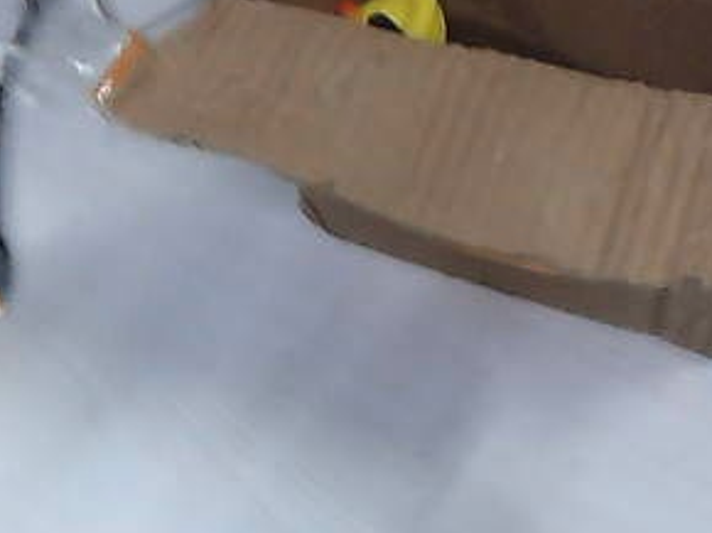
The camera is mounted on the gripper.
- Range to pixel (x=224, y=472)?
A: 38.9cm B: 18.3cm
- A
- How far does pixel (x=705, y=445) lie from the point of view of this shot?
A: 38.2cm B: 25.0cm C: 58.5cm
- A
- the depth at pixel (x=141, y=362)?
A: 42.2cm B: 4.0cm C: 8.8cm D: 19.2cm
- A
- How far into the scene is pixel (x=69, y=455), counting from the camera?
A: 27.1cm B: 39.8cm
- B
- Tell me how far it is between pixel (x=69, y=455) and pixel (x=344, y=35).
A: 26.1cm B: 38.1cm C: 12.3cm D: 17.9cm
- D
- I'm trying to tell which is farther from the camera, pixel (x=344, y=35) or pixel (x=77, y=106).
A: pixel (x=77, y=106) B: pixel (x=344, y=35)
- A
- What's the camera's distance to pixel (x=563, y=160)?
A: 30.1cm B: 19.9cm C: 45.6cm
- A
